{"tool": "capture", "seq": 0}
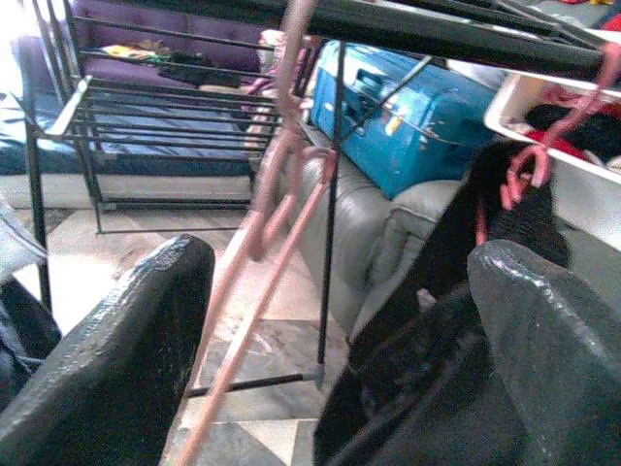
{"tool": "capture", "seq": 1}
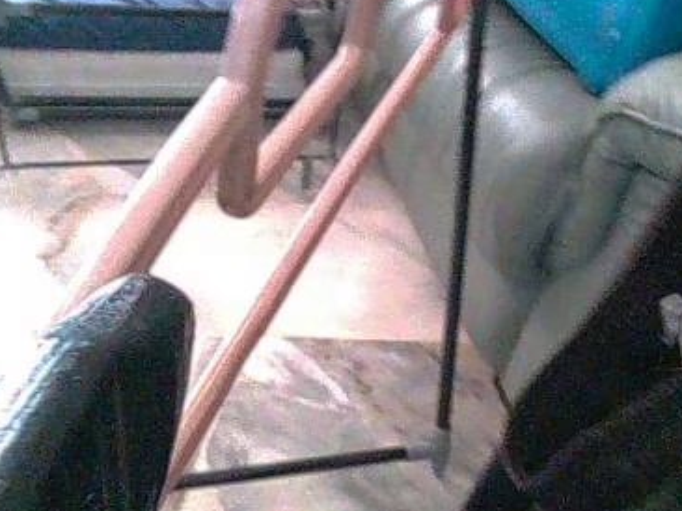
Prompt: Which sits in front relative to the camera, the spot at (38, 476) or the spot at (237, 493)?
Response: spot at (38, 476)

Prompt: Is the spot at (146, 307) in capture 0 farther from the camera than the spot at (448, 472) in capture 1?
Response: no

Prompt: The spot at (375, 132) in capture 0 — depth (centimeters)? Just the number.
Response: 94.2

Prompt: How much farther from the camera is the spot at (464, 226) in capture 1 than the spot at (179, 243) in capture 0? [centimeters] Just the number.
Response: 78.6

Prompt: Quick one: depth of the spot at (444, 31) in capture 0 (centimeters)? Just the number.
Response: 21.7

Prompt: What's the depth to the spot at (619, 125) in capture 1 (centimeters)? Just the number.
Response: 69.7

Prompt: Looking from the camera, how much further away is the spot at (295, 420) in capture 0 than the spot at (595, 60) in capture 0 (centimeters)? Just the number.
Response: 60.7

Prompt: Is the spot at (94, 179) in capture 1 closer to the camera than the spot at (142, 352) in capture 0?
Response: no

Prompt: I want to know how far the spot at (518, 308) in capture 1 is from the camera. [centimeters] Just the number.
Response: 90.4

